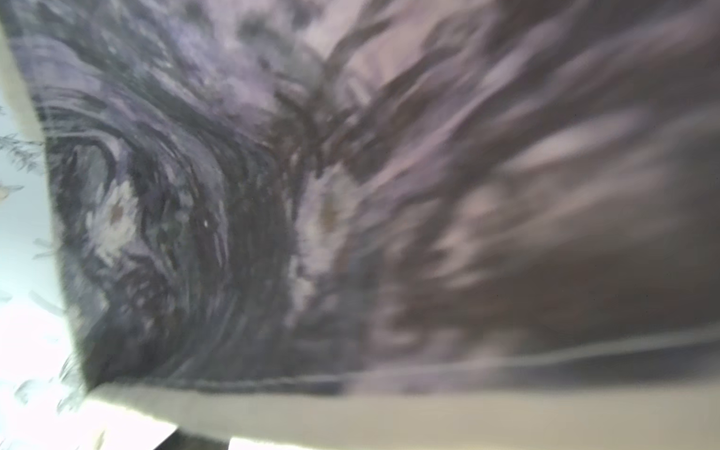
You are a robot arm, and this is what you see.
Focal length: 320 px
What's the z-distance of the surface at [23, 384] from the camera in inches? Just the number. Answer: 6.0
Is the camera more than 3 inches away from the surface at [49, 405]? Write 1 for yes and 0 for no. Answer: 1
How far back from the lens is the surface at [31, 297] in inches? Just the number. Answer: 6.3
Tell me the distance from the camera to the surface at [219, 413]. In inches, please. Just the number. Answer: 3.6
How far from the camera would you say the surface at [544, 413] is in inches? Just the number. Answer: 3.5
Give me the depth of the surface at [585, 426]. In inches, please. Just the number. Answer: 3.1
